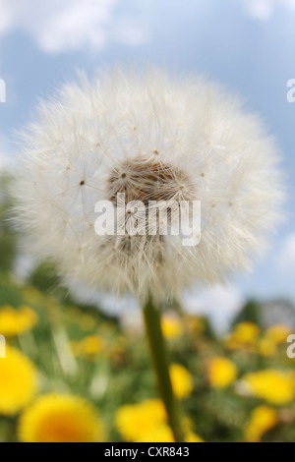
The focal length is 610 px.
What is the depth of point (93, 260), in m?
0.111
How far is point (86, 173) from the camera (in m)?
0.112
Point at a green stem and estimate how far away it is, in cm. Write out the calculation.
Location: (162, 367)
Edge pixels: (149, 296), (179, 441)
Span in pixels = √((179 − 149)² + (441 − 296)²) = 148 px
Actual span ≈ 2.7 cm
Depth = focal length × actual span ÷ span in pixels = 610 × 2.7 ÷ 148 = 11.1 cm
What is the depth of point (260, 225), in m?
0.118
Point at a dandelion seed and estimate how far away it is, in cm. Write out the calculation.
Location: (147, 176)
Edge pixels: (19, 178), (278, 184)
Span in pixels = √((278 − 19)² + (184 − 178)²) = 259 px
Actual span ≈ 4.8 cm
Depth = focal length × actual span ÷ span in pixels = 610 × 4.8 ÷ 259 = 11.3 cm
